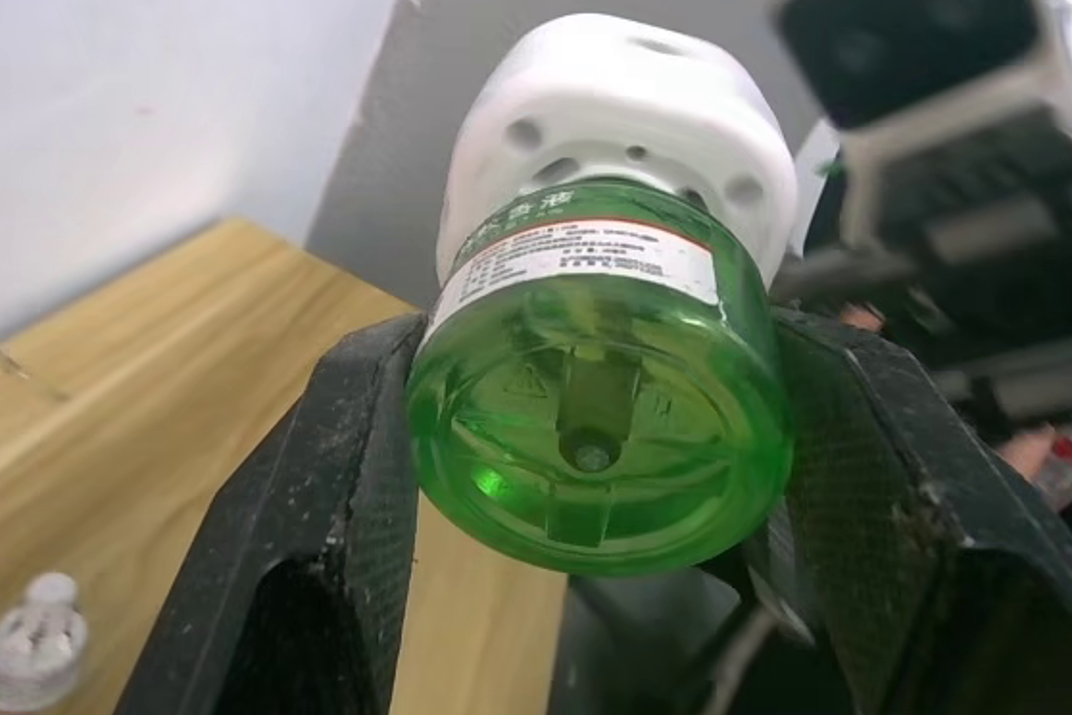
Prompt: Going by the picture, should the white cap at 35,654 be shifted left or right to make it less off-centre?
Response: right

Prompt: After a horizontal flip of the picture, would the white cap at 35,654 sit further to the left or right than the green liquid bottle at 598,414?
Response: right

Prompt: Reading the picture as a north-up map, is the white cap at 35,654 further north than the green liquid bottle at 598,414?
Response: no

